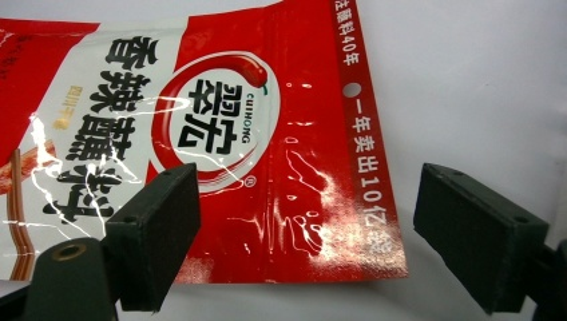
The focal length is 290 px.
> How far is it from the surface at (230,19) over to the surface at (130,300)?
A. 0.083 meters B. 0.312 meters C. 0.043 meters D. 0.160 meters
D
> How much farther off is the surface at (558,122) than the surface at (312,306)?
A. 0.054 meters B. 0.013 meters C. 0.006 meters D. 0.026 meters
D
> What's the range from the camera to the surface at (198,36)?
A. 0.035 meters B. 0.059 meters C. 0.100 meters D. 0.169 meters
D
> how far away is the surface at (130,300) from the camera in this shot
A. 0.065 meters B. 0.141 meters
A
